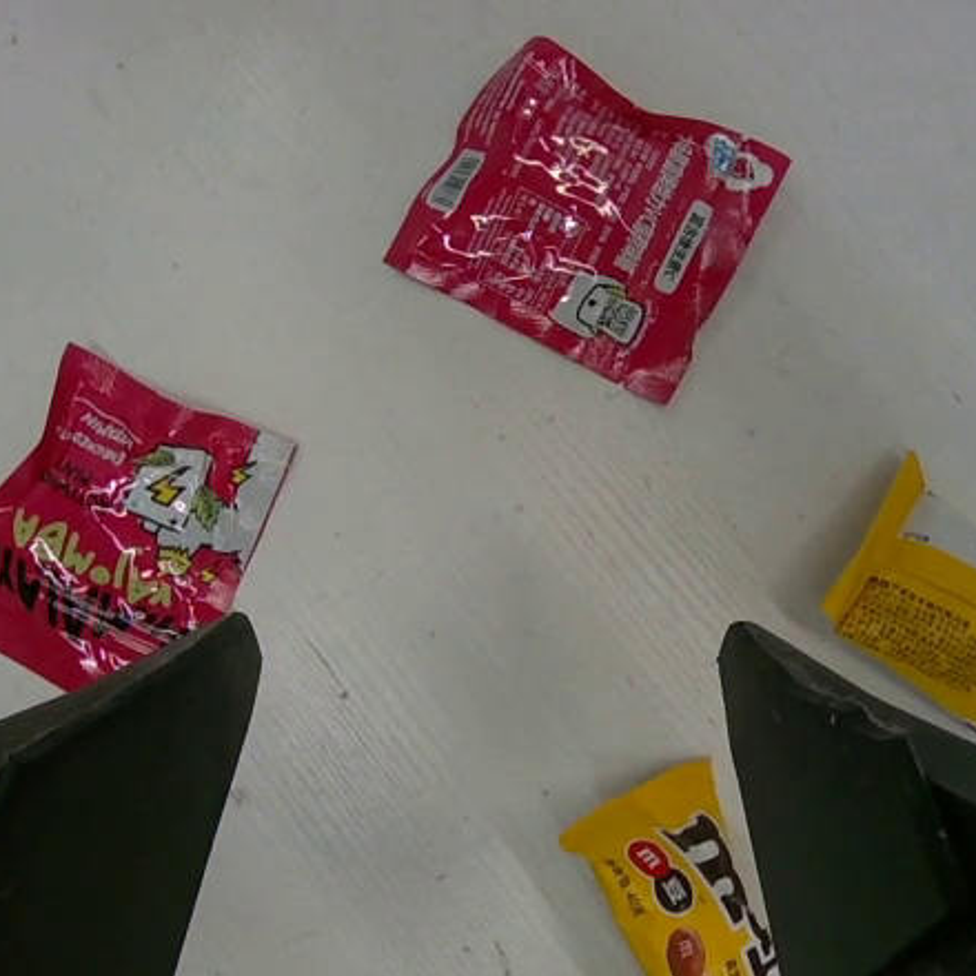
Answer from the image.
Would the red snack packet located at (116, 542) remain out ahead of the end effector after it moves 0.05 meters forward? Answer in JSON. -> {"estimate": true}
In this wrist-cam shot, is the red snack packet located at (116, 542) on the left or the right side of the fingers? Answer in JSON. -> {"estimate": "left"}
